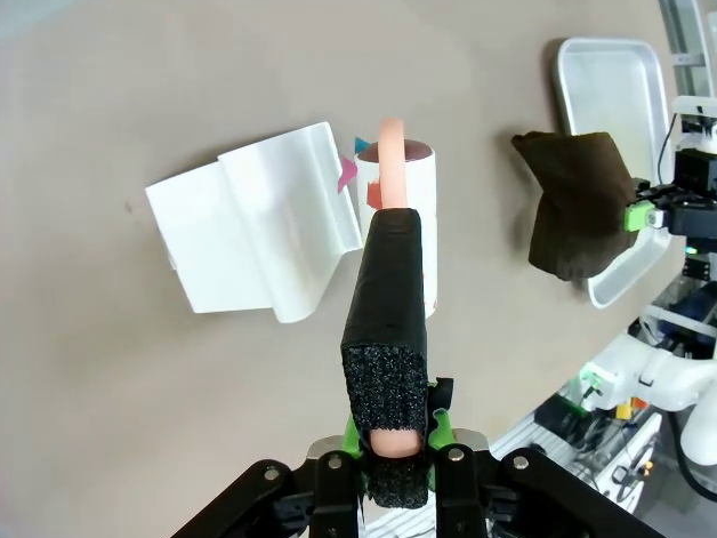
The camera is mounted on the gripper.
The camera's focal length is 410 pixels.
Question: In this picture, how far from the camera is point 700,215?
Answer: Around 0.295 meters.

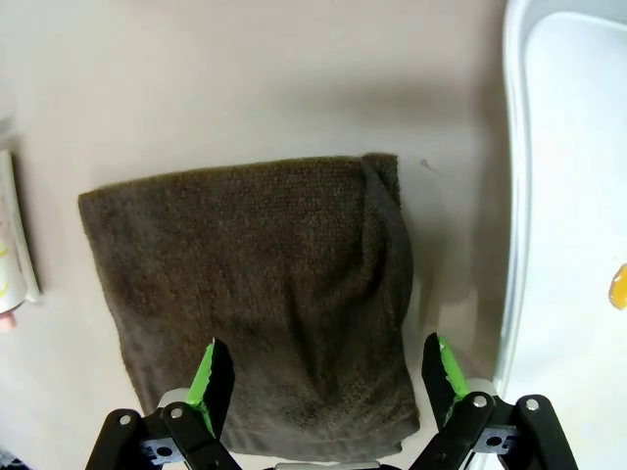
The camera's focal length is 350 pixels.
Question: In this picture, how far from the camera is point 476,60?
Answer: Around 0.119 meters.

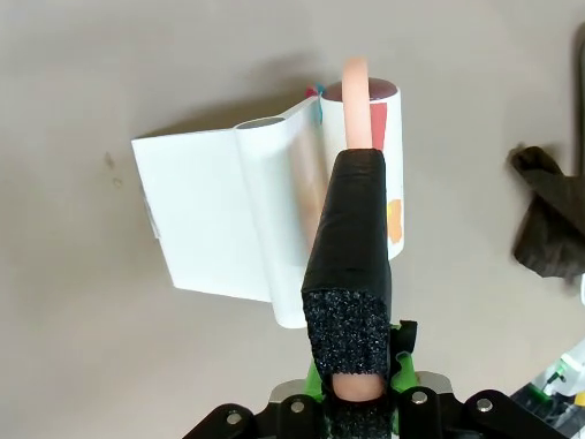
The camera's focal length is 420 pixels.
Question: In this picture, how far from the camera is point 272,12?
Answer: Around 0.246 meters.

